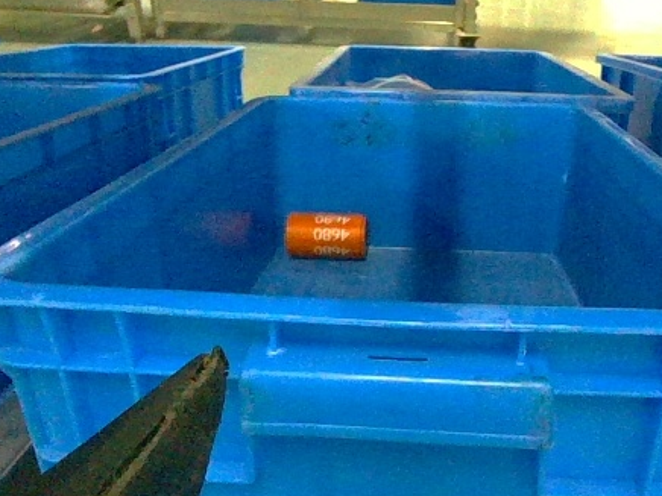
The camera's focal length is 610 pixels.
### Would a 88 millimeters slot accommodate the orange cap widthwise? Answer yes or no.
Yes.

